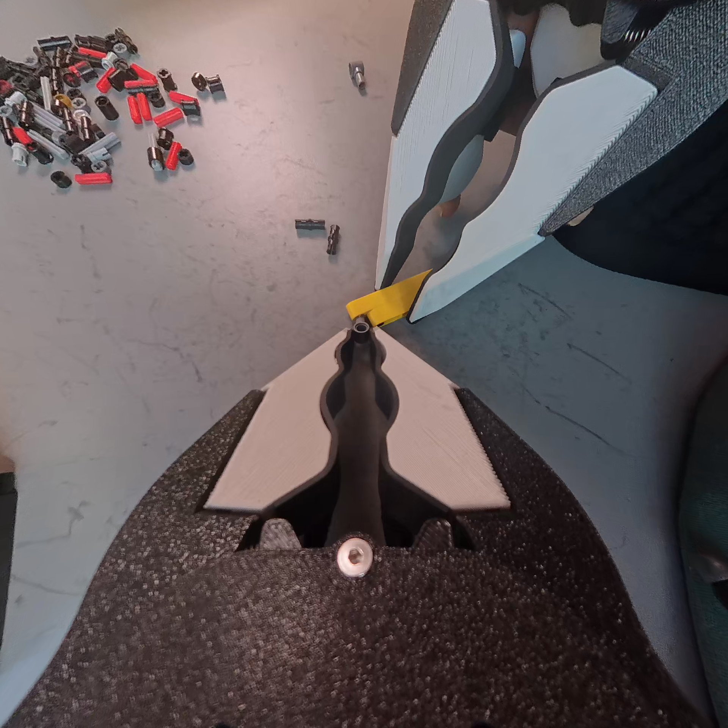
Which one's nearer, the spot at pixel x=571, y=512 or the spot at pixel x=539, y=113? the spot at pixel x=571, y=512
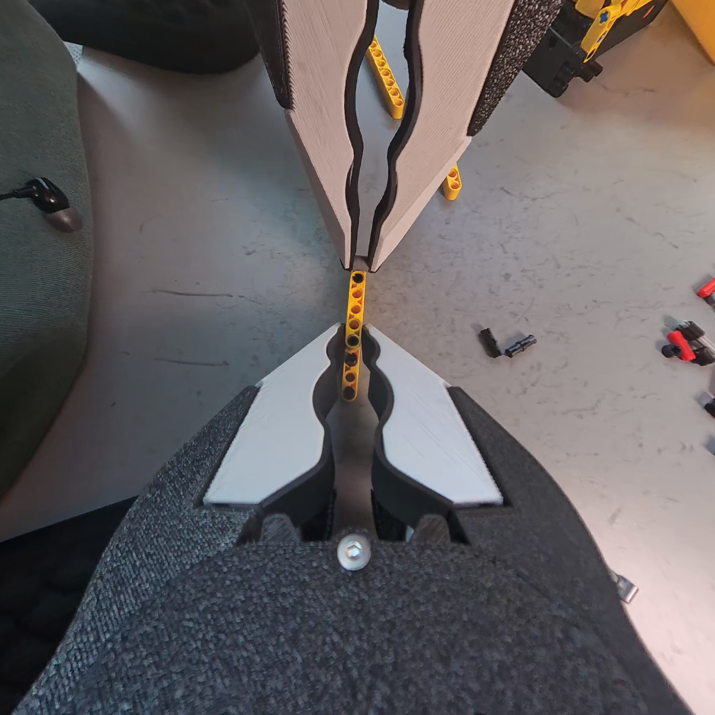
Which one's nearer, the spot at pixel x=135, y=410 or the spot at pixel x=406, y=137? the spot at pixel x=406, y=137
